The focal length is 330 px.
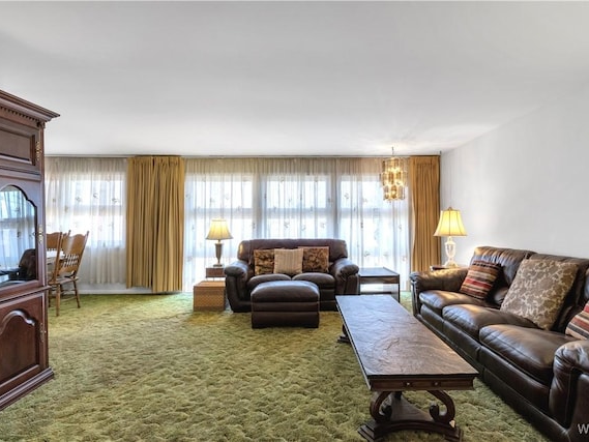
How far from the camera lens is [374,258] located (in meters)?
5.51

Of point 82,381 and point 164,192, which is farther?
point 164,192

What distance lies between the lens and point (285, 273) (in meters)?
4.69

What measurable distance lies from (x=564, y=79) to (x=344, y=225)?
3.48 m

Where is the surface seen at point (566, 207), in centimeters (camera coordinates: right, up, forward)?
(247, 12, 287)

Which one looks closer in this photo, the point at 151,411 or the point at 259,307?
the point at 151,411

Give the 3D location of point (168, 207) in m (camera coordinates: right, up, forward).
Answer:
(-2.06, 0.22, 5.46)

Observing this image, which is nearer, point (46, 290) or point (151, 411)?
point (151, 411)

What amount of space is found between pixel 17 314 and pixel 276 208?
3659 millimetres

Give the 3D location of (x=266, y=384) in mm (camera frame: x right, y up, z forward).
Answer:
(-204, -1213, 2445)

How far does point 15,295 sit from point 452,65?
3474mm

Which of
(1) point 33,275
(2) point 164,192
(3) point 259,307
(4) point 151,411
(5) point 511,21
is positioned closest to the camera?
(5) point 511,21

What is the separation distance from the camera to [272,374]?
2600 millimetres

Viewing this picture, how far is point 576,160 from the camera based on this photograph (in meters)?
2.76

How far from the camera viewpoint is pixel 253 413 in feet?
6.85

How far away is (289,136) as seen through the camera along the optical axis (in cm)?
429

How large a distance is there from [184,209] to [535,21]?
5.01m

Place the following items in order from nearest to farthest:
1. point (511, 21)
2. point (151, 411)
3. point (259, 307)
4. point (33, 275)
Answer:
point (511, 21)
point (151, 411)
point (33, 275)
point (259, 307)

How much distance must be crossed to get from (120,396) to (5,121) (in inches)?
79.7

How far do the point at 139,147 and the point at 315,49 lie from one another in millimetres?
3751

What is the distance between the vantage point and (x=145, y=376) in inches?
104

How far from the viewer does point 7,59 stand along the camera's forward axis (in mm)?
2324

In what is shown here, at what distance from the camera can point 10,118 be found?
2323mm
